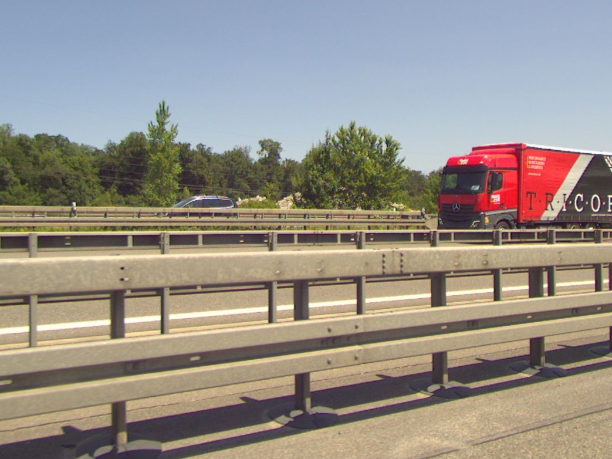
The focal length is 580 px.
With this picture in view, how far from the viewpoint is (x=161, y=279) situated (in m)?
3.33

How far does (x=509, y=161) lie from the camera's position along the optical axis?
2466 centimetres

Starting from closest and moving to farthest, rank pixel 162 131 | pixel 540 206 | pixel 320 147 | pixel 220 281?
pixel 220 281
pixel 540 206
pixel 320 147
pixel 162 131

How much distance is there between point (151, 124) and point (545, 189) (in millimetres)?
58728

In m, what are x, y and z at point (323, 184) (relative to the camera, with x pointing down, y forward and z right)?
(-3.48, 46.47, 1.26)

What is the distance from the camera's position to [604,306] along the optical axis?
18.4 ft

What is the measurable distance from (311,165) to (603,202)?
74.5 feet

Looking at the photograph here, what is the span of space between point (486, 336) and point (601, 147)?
26.9 metres

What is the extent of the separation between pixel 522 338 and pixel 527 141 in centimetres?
2217

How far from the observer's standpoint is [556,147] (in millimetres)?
26196

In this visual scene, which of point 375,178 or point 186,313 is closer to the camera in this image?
point 186,313

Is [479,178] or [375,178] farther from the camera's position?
[375,178]

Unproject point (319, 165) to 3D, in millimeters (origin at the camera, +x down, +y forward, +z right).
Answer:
(-5026, 47200, 1000)

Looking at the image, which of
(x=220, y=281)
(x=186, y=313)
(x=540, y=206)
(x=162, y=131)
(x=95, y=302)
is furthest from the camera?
(x=162, y=131)

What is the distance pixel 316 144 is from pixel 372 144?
18.6ft

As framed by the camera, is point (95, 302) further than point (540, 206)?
No

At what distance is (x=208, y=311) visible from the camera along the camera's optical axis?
7.89 metres

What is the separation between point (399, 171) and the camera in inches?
1945

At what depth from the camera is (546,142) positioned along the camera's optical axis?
25812 mm

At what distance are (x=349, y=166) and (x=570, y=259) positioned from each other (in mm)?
42236

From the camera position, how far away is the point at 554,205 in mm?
26322

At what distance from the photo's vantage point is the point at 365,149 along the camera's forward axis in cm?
4935

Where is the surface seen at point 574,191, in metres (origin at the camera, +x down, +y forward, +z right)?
(-1.72, 27.15, 12.14)
